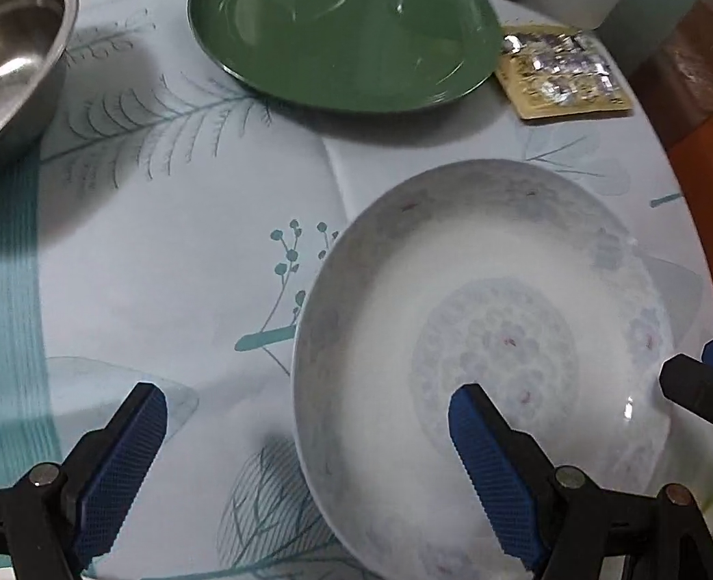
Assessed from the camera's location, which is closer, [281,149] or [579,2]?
[281,149]

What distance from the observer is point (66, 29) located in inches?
5.07

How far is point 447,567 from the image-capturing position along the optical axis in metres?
0.140

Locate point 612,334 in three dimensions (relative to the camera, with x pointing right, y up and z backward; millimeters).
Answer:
(130, -23, -184)

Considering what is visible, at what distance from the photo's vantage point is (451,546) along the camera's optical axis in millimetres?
156

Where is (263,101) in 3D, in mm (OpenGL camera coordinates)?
(-44, 93, -188)

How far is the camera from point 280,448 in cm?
15.6

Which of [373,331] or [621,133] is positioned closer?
[373,331]

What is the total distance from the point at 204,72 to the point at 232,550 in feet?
0.745

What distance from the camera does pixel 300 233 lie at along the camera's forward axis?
6.93 inches

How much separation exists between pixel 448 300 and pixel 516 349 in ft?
0.129

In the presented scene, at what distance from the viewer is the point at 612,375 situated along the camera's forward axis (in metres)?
0.183

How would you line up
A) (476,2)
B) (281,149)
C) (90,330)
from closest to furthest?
(90,330)
(281,149)
(476,2)

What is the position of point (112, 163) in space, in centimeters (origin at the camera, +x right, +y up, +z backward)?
(-11.5, 6.1, -17.0)

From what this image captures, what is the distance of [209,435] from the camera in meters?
0.152

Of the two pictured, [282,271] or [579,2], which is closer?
[282,271]

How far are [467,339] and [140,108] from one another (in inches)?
7.58

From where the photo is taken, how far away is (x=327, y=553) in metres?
0.149

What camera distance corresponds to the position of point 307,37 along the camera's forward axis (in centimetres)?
19.8

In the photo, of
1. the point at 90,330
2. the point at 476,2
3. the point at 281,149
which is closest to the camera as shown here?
the point at 90,330

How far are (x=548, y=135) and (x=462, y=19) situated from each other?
0.085m

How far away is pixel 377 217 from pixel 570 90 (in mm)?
171

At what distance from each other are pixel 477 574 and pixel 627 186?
224mm
